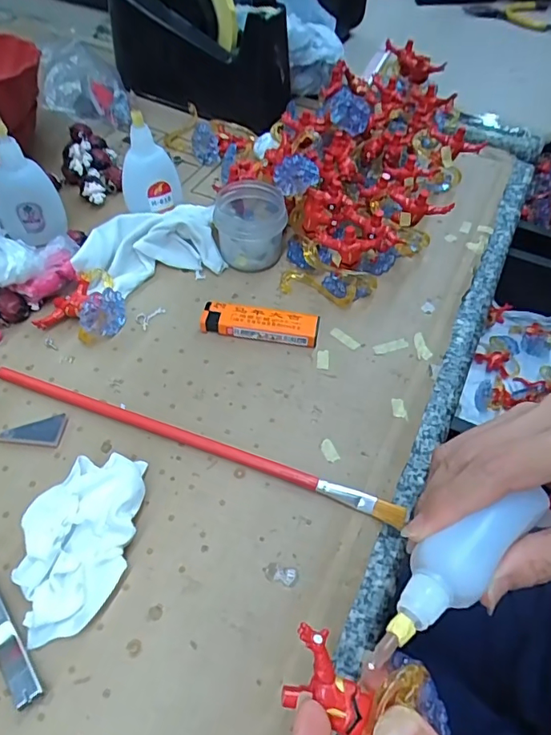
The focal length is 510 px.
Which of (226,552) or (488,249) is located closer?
(226,552)

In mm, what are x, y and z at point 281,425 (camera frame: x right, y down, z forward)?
(4, 36, 313)

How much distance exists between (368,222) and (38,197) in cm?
24.8

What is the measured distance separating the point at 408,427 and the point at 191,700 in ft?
0.614

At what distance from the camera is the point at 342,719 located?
0.178 meters

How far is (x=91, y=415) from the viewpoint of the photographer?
0.313 metres

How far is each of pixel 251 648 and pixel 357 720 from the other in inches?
2.97

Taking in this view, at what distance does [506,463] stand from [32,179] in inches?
14.54

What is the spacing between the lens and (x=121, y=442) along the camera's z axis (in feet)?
0.999

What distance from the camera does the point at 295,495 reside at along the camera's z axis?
286 millimetres

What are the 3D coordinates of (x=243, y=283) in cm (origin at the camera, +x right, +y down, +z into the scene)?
(-2.5, -6.5, 38.9)

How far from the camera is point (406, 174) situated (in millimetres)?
422

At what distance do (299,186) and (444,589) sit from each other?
0.290 metres

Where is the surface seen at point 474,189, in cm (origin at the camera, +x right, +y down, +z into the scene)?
(18.1, -16.2, 46.4)

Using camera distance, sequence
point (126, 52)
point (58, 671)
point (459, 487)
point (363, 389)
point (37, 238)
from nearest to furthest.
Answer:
point (459, 487) < point (58, 671) < point (363, 389) < point (37, 238) < point (126, 52)

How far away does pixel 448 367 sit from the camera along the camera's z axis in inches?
14.03

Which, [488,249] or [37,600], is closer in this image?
[37,600]

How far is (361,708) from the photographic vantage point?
7.04 inches

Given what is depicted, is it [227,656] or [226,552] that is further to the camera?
[226,552]

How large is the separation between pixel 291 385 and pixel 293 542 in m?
0.101

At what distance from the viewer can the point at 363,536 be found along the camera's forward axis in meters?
0.276

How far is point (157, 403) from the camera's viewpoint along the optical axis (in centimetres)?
32.1

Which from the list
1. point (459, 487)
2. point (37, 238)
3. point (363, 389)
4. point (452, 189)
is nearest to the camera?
point (459, 487)
